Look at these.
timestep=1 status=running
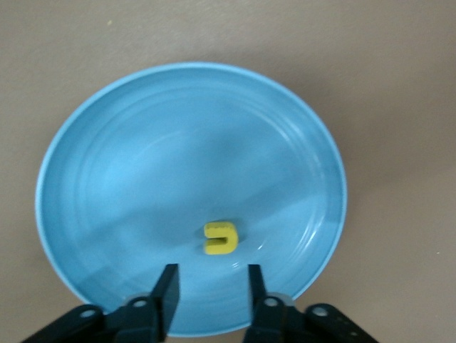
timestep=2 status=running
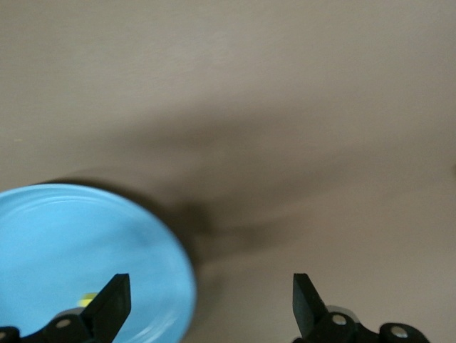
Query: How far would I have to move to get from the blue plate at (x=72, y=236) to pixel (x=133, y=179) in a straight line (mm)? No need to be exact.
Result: 69 mm
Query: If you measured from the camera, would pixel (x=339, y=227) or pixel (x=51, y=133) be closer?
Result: Pixel (x=51, y=133)
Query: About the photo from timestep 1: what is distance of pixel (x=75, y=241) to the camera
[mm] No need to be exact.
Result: 181 mm
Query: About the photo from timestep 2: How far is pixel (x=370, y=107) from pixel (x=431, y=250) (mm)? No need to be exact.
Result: 173 mm
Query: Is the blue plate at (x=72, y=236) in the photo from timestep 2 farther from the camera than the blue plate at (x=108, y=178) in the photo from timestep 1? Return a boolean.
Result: True
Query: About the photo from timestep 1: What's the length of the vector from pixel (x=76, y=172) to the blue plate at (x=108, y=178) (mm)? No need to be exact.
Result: 18 mm
